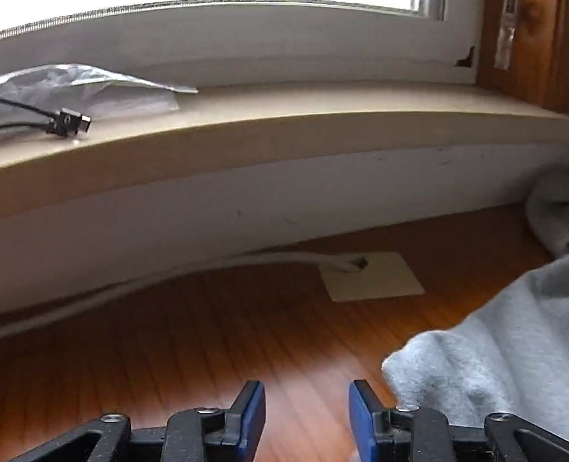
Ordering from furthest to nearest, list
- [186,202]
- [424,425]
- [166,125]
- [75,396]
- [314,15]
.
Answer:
[314,15] > [186,202] > [166,125] > [75,396] > [424,425]

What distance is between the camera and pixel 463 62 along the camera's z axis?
455mm

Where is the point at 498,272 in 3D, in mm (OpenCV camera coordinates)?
(175, 31, 322)

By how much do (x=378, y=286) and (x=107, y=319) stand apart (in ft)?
0.619

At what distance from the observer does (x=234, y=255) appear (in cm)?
33.2

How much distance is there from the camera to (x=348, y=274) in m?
0.315

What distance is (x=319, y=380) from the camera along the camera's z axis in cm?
22.5

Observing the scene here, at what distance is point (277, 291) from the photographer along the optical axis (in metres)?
0.294

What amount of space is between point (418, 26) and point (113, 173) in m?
0.355

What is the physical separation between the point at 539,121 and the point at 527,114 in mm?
20

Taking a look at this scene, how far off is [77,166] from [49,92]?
83 millimetres

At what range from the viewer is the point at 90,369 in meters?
0.225

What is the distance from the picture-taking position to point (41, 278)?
0.266 m

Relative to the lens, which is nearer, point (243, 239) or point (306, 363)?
point (306, 363)

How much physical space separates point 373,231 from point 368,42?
194 mm

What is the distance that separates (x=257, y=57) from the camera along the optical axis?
1.203 ft

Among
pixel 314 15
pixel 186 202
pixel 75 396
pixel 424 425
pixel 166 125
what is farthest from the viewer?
pixel 314 15

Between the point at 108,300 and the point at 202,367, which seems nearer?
the point at 202,367

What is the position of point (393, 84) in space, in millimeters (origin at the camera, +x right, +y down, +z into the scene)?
(106, -147, 402)

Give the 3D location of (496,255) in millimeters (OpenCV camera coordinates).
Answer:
(185, 17, 345)

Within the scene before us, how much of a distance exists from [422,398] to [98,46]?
0.336 metres

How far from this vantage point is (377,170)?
0.350 meters

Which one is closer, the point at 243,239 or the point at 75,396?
the point at 75,396
